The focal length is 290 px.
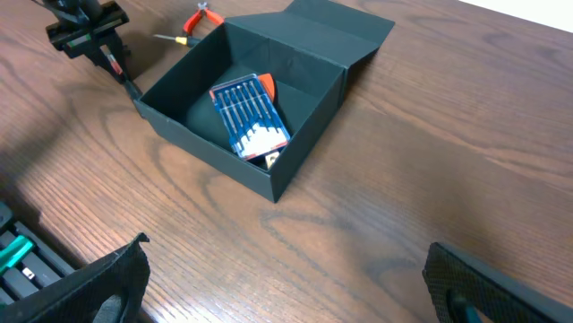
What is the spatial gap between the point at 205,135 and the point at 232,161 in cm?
11.4

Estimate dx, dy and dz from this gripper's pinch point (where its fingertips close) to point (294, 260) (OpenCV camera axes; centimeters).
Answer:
(1.2, 7.9, 23.6)

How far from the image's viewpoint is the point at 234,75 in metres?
0.476

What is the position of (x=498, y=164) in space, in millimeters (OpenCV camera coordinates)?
(287, 6, 386)

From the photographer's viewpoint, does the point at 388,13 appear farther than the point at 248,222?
Yes

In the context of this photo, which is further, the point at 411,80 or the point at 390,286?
the point at 411,80

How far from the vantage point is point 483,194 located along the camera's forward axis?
36.6 cm

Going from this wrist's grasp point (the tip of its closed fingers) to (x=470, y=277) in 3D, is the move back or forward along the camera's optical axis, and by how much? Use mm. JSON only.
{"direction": "back", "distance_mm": 21}

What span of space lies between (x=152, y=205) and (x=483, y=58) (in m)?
0.566

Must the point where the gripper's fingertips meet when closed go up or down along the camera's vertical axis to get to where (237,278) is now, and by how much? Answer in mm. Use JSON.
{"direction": "down", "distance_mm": 97}

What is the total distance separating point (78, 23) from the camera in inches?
14.72

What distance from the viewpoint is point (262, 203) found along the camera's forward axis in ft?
1.201

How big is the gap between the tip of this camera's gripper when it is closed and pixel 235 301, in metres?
0.252

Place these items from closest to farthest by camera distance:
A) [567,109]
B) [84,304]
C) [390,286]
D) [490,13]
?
1. [84,304]
2. [390,286]
3. [567,109]
4. [490,13]

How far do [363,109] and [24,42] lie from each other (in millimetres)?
622

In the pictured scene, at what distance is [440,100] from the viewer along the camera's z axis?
0.443 m

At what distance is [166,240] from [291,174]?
0.562ft

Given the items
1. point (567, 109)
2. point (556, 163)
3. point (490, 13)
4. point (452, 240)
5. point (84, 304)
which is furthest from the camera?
point (490, 13)

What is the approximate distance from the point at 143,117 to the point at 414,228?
1.330 feet

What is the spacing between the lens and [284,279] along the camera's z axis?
32.1 cm

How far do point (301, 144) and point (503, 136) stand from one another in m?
0.297

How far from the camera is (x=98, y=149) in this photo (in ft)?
1.353

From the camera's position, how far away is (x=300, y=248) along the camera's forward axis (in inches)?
13.27

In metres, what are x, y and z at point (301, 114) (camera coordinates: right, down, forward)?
(0.026, -0.067, 0.429)

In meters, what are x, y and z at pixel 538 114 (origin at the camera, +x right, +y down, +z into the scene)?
(0.377, -0.068, 0.426)

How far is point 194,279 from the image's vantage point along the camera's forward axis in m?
0.324

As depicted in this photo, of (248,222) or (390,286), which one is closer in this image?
(390,286)
